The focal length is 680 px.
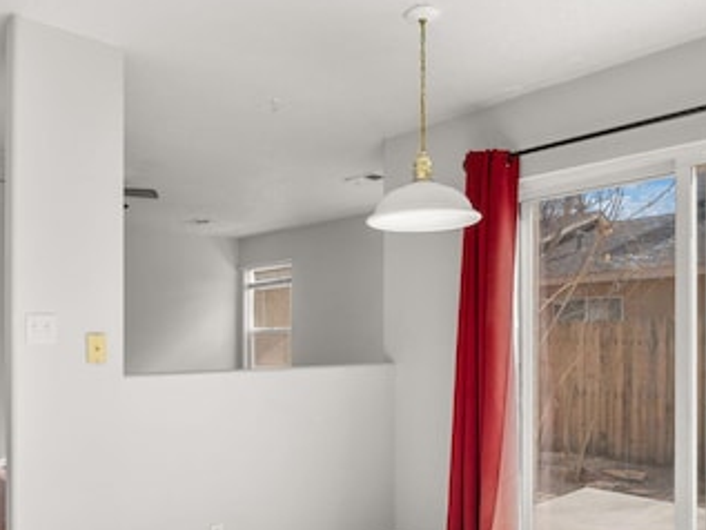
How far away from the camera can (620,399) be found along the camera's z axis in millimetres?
3417

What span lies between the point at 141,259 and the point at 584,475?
6.04 metres

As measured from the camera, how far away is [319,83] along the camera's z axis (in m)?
3.58

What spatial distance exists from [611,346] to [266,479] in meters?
1.91

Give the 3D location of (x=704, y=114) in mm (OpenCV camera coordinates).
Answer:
(1496, -625, 3093)

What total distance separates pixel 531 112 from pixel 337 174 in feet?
6.98

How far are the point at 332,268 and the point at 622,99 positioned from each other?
4.72 meters

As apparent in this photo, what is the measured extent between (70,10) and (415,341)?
2543 mm

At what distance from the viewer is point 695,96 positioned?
10.3ft

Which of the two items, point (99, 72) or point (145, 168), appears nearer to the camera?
point (99, 72)

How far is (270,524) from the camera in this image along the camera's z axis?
11.4ft

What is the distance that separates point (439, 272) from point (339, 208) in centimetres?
321

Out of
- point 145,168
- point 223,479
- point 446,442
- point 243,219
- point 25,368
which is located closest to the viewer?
point 25,368

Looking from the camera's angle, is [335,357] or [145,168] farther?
[335,357]

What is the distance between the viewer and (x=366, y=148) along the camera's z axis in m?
4.82

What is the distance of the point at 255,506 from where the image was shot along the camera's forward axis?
11.2ft

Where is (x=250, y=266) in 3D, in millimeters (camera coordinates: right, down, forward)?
(-1363, 39, 8841)

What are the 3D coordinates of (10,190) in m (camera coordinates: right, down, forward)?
(-1.38, -0.29, 2.67)

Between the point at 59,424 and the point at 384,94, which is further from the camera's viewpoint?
the point at 384,94

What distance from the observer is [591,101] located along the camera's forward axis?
138 inches

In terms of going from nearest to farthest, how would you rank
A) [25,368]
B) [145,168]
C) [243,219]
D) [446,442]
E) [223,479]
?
[25,368] → [223,479] → [446,442] → [145,168] → [243,219]

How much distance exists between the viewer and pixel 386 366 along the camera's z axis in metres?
4.21

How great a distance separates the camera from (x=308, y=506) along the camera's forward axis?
12.0ft
